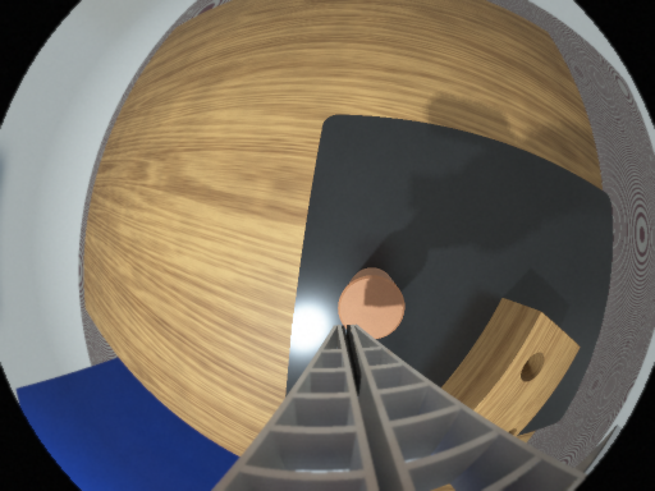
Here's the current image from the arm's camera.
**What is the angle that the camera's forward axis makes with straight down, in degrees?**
Approximately 12 deg

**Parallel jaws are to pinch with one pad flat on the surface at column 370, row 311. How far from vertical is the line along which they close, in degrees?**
Approximately 0 deg

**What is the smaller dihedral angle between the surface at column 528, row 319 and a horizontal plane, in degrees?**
Approximately 89 deg

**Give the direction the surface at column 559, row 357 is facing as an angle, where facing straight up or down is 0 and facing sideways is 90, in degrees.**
Approximately 0 deg

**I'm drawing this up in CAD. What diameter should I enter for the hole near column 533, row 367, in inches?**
Approximately 1.0in

